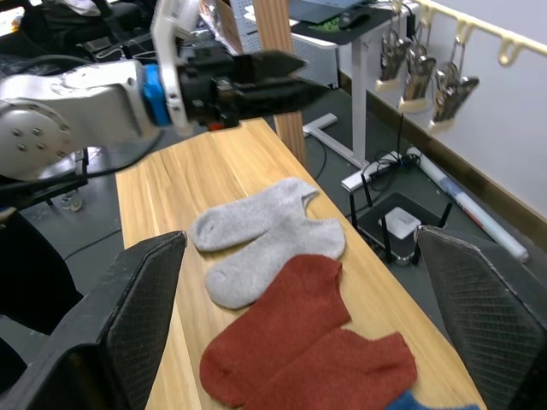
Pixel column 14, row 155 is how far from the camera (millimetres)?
I'd estimate 230 millimetres.
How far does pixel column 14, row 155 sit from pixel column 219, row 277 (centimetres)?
Straight line: 24.7 centimetres.
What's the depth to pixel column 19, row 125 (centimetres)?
Roughly 21.9 centimetres from the viewpoint.
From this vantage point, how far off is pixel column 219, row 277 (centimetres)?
Somewhere near 41.1 centimetres.
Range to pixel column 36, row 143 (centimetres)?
Close to 23.1 centimetres.
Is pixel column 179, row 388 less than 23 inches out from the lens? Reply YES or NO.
YES.
